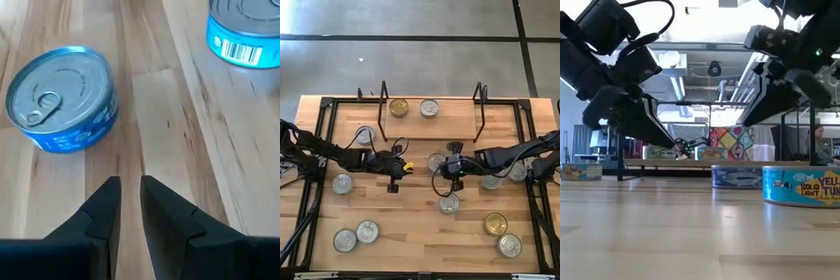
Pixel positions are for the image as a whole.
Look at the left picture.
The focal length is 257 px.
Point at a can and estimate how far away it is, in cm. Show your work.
Pixel: (62, 98)
Edges: (13, 124), (112, 78)
Span in pixels = √((112 - 13)² + (124 - 78)²) = 109 px
Physical span ≈ 7.8 cm
Distance from the camera = focal length · physical span / span in pixels = 257 · 7.8 / 109 = 18.4 cm
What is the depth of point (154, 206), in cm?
8.3
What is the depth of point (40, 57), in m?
0.205
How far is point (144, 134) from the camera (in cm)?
19.4
